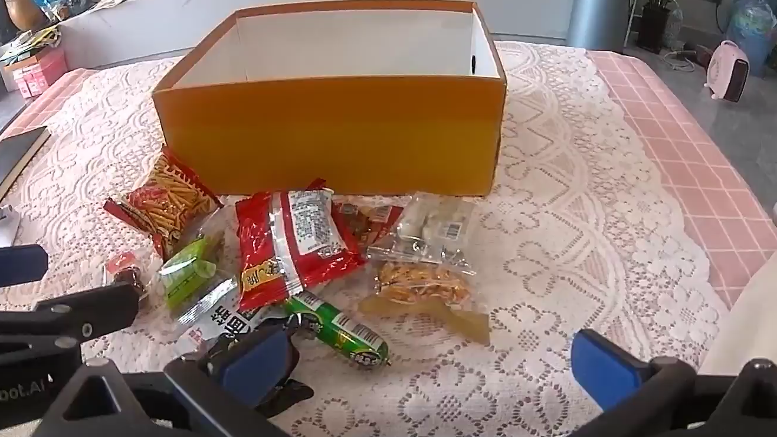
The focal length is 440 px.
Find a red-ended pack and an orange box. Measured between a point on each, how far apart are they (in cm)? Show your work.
Red-ended pack: pixel (297, 243), depth ≈ 28.4 cm
Orange box: pixel (370, 97), depth ≈ 31.6 cm
Difference in the image plane ≈ 11.5 cm
Depth difference = 31.6 - 28.4 = 3.2 cm
Total distance = √(difference in the image plane² + depth difference²) = √(11.5² + 3.2²) = 11.9 cm
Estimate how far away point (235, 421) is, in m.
0.066
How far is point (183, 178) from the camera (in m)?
0.330
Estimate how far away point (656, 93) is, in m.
0.576
